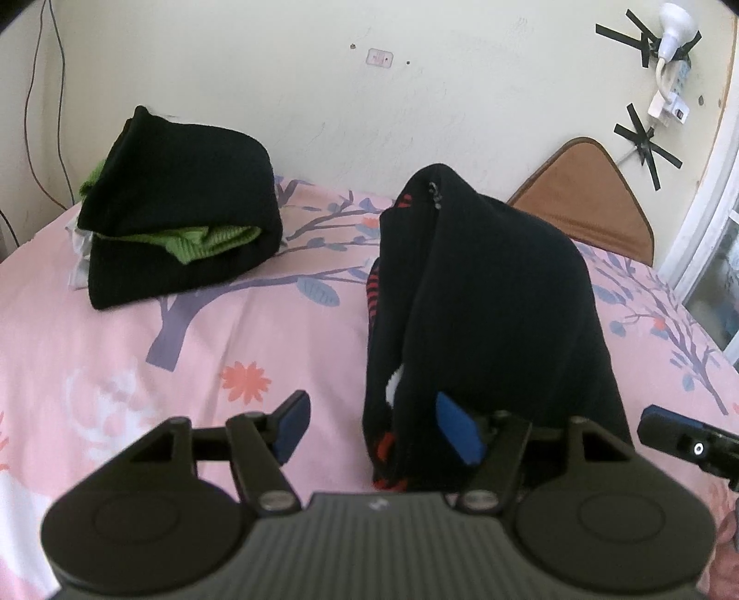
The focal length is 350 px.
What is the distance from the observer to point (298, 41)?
0.342 meters

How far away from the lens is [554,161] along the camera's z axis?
0.474 meters

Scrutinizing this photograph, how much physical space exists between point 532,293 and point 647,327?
1.126ft

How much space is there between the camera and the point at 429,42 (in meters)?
0.358

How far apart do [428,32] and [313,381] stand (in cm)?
46.7

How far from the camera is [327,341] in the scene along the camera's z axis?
23.7 centimetres

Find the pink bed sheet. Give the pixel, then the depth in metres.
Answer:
(138, 351), 0.188 metres

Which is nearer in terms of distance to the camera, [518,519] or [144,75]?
[518,519]

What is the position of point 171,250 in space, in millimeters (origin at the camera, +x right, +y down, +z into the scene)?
(-175, -55, 245)

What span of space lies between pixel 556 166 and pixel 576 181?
1.95 inches

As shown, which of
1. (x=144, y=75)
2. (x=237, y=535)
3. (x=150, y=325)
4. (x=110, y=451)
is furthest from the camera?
(x=144, y=75)

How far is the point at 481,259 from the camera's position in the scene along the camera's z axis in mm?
173

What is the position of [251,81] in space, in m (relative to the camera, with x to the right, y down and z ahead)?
(-0.180, -0.327, 0.369)

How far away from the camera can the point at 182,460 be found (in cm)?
6.6

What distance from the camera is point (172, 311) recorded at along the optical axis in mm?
224

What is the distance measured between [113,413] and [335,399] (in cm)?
14.0

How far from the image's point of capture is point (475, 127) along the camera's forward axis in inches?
17.53

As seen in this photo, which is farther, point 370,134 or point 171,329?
point 370,134
